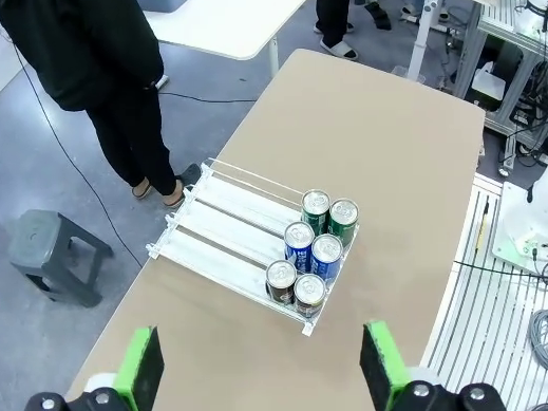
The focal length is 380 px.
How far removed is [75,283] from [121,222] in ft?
1.545

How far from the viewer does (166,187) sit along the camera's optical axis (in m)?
1.740

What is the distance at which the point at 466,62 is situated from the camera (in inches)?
66.00

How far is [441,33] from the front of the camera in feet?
8.380

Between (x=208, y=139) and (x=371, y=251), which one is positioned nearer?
(x=371, y=251)

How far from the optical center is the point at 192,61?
8.065 ft

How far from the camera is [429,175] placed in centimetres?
85.3

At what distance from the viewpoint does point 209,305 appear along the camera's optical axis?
28.70 inches

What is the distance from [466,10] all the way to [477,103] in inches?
58.61

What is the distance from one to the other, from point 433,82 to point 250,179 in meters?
1.938

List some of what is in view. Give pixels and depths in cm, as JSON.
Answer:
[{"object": "grey stool", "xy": [55, 258], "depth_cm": 135.3}]

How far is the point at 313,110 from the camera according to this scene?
964mm

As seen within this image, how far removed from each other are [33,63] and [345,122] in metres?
0.978

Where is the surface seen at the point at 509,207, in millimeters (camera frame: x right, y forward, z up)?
(661, 924, -3)

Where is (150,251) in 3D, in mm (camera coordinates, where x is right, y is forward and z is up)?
(-265, 782, -99)

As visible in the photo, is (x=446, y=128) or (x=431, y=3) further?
(x=431, y=3)

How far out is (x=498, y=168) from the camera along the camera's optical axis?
1.876 meters

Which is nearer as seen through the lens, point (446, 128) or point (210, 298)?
point (210, 298)
